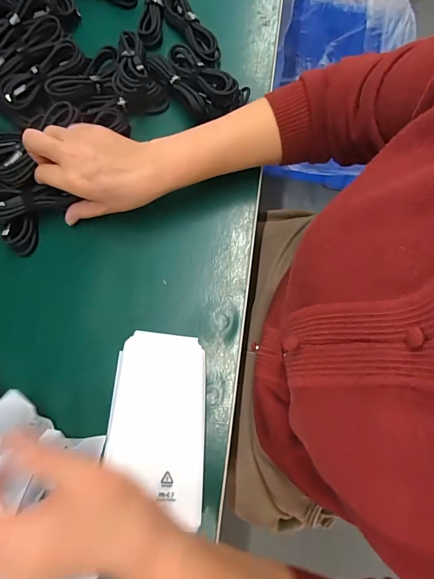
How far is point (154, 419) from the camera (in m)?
0.360
